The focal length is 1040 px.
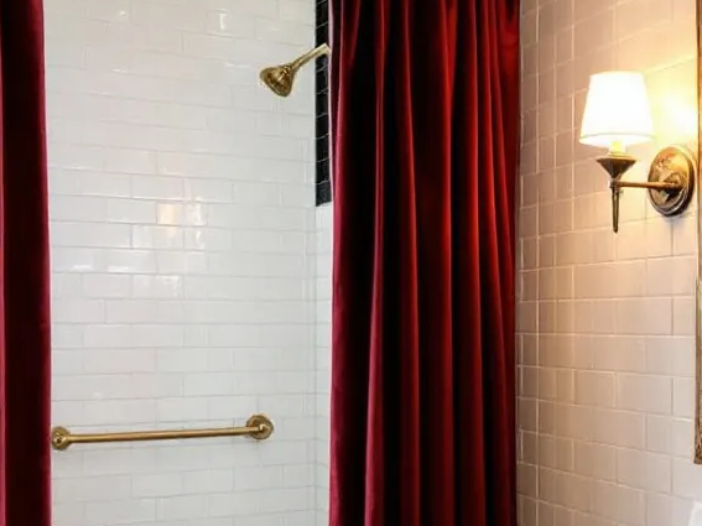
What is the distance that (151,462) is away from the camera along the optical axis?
292 cm

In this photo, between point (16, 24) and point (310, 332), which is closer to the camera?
point (16, 24)

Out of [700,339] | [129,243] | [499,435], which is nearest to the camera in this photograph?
[700,339]

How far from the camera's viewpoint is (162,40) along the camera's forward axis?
3.02 m

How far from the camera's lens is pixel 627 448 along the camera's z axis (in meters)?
2.19

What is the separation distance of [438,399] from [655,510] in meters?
0.53

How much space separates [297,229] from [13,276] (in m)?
1.19

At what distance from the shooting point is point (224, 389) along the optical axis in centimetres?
303

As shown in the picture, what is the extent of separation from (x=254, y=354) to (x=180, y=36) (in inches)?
37.0

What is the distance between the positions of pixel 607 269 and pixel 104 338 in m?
1.41

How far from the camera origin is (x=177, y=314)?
118 inches

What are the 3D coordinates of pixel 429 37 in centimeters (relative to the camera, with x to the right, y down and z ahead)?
(18, -51, 243)

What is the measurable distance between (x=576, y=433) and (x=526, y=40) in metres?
0.97

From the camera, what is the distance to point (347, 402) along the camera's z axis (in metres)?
2.31

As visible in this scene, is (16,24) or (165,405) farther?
(165,405)

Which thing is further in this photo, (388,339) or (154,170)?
(154,170)

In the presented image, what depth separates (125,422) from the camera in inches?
114

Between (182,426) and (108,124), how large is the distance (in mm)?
876

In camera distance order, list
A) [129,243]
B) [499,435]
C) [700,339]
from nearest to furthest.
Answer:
[700,339] → [499,435] → [129,243]

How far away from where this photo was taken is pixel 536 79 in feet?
8.40

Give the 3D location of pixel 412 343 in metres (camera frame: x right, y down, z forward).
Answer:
(0.14, 0.18, 2.30)

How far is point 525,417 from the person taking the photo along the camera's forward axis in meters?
2.54

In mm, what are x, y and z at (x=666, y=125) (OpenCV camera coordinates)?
(646, -278, 2145)
